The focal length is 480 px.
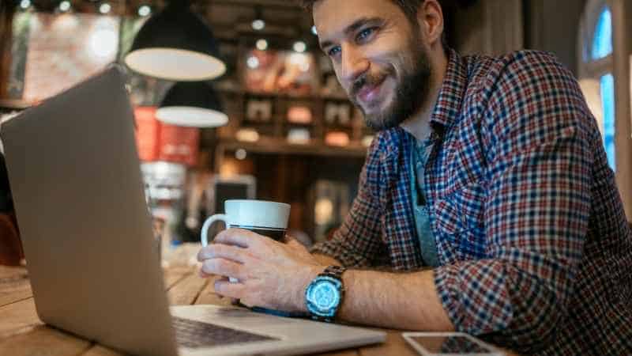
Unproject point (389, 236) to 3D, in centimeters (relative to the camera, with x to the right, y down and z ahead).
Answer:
(19, 16, 126)

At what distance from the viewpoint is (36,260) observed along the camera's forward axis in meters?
0.66

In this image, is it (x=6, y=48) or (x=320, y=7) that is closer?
(x=320, y=7)

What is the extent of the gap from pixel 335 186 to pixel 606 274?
6.64 metres

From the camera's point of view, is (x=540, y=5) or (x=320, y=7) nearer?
(x=320, y=7)

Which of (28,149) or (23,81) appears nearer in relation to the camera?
(28,149)

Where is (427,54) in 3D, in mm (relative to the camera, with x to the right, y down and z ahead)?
(273, -300, 1163)

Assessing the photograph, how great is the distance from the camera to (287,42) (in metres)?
7.23

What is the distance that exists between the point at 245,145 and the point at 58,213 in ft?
21.2

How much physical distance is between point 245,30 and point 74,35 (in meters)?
2.32

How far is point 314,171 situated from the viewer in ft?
24.3

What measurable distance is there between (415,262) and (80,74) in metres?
6.27

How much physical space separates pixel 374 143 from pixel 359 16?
422mm

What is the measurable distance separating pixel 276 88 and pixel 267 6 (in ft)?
3.80

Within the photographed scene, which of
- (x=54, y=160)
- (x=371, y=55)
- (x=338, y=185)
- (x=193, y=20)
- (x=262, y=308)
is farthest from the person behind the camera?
(x=338, y=185)

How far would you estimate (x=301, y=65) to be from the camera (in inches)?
284

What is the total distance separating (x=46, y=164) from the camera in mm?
561

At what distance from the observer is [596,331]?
892 mm

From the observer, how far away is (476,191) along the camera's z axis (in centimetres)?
93

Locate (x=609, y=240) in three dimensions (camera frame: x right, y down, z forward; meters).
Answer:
(0.57, 0.12, 0.93)

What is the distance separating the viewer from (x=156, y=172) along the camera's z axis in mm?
6590

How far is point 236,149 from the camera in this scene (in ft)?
22.9

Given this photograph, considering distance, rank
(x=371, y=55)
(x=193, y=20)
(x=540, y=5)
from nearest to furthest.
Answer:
(x=371, y=55) → (x=193, y=20) → (x=540, y=5)
